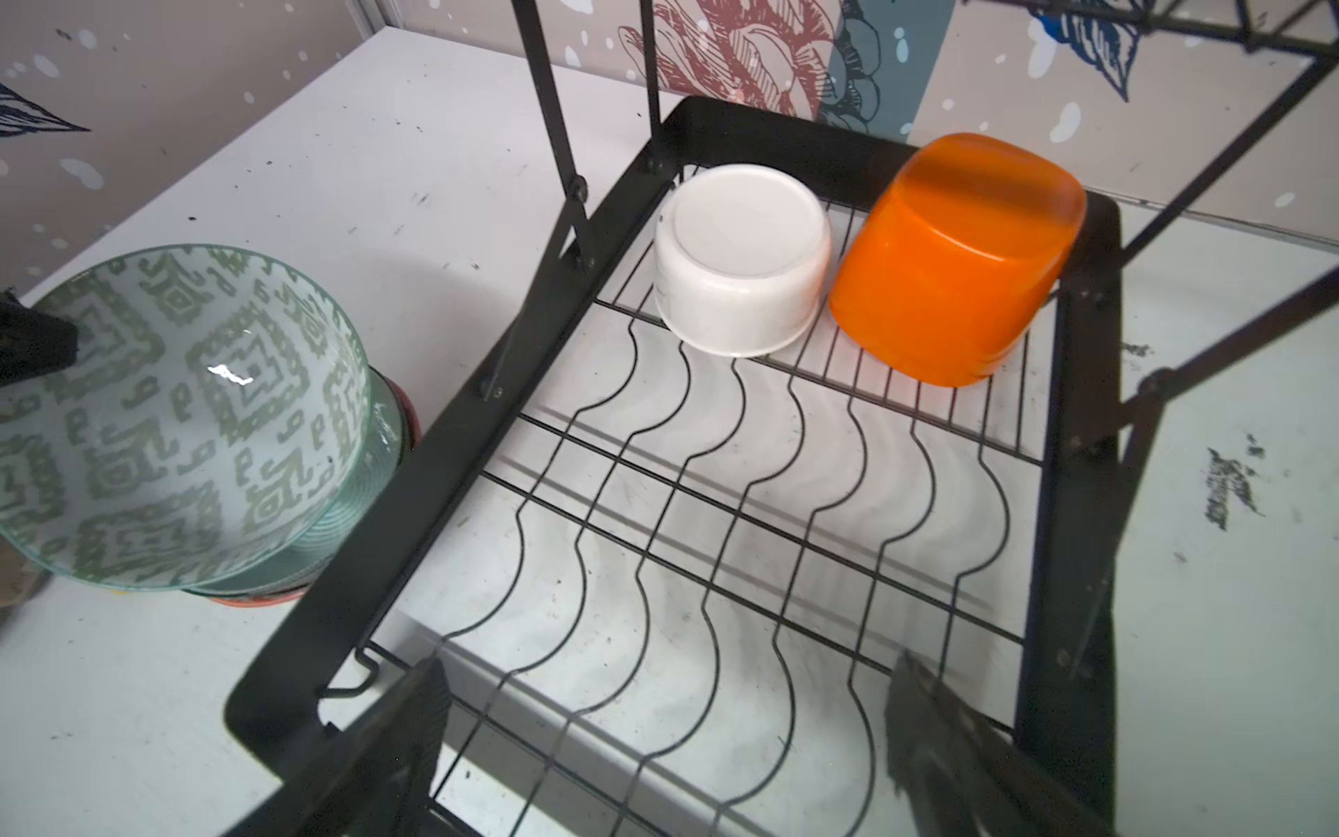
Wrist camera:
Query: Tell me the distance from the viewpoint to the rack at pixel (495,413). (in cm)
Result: 25.2 cm.
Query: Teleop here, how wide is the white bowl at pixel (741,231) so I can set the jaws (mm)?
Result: 93 mm.
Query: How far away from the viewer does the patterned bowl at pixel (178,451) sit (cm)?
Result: 20.0 cm.
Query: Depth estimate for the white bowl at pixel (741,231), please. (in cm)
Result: 26.4 cm.
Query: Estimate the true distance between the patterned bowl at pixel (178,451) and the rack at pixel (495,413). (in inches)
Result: 5.1 in.
